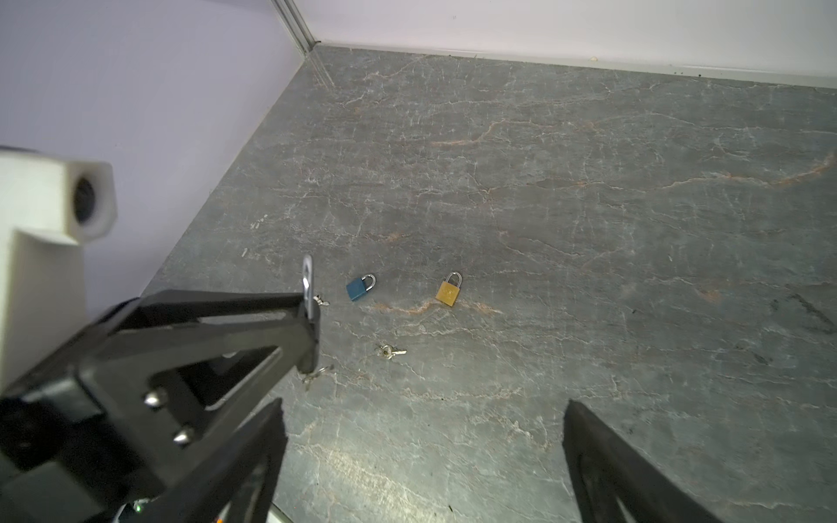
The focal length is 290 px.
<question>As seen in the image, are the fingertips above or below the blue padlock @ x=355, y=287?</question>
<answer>below</answer>
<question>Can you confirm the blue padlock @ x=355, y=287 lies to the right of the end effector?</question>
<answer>no</answer>
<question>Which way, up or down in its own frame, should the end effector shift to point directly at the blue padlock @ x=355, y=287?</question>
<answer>down</answer>
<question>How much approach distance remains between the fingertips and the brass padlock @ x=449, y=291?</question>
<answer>0.26 m</answer>
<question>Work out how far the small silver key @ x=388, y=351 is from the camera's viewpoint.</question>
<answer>0.38 m</answer>
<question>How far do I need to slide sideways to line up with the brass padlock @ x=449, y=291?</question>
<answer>0.04 m right</answer>
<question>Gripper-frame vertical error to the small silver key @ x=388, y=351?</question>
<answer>0.19 m down</answer>
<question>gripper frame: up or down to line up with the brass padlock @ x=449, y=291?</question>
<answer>down</answer>
